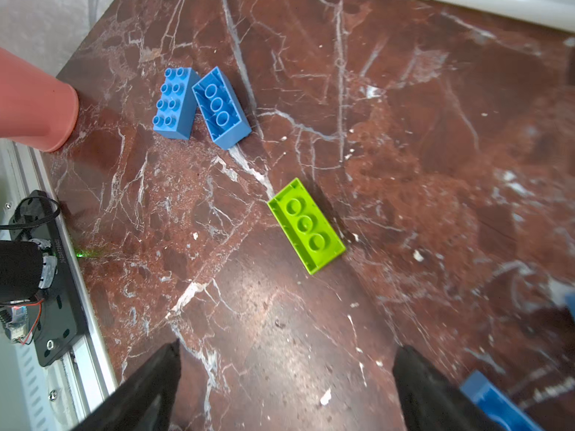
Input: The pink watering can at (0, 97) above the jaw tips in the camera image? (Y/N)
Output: Y.
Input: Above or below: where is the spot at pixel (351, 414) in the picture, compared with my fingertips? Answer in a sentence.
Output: The spot at pixel (351, 414) appears below the fingertips in the picture.
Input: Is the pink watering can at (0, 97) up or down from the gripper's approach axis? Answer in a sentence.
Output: For pointing at the pink watering can at (0, 97), the required vertical shift in the gripper frame is up.
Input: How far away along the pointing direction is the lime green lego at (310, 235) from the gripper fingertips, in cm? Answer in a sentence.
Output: The forward offset of the lime green lego at (310, 235) from the gripper's fingertips along the approach axis is 10.3cm.
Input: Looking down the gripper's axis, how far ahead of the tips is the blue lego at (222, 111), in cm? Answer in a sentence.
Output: For the fingertips to be even with the blue lego at (222, 111), the arm must advance 17.7cm.
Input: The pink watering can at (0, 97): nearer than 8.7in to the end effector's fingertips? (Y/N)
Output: N
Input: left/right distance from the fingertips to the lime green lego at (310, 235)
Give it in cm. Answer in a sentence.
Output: The left/right displacement of the lime green lego at (310, 235) relative to the tool tip is 2.3cm right.
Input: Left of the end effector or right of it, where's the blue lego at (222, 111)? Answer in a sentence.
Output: From the hand's current position, the blue lego at (222, 111) is to the left.
